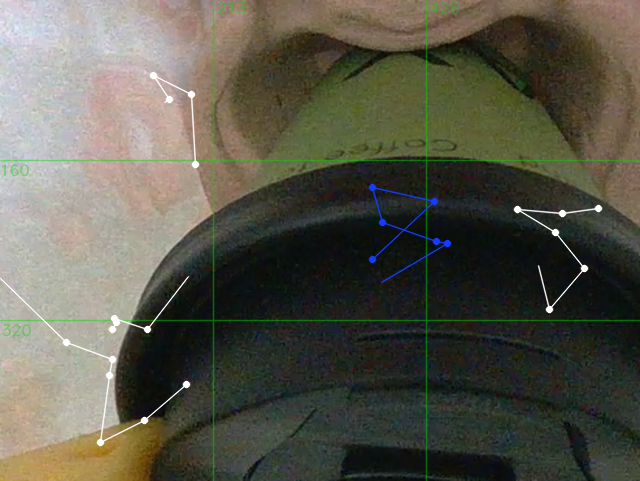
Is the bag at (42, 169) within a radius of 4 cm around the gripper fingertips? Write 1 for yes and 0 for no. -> 0
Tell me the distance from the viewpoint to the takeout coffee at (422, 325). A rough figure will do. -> 6 cm
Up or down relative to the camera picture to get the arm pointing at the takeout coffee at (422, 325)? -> Up
